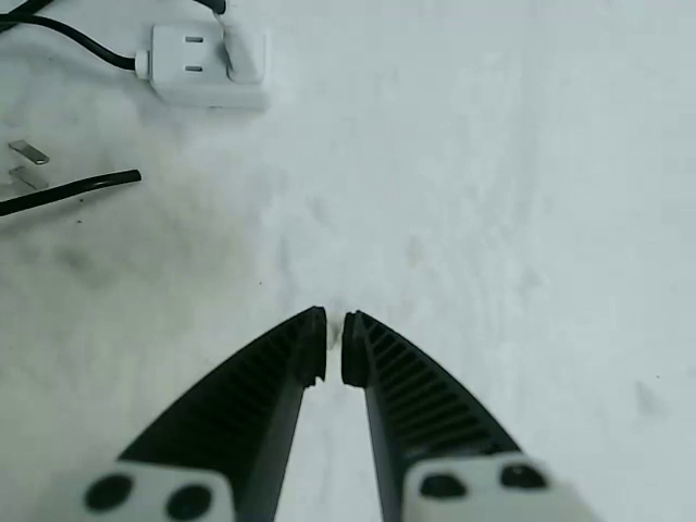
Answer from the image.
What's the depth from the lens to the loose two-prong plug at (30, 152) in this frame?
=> 20.7 centimeters, roughly.
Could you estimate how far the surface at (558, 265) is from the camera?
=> It's 21.6 centimeters away.
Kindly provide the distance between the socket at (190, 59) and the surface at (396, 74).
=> About 8.7 centimeters.
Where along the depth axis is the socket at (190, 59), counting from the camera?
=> Maybe 19.6 centimeters.
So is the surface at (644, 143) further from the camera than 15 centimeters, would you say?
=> Yes.
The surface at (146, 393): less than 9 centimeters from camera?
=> No.
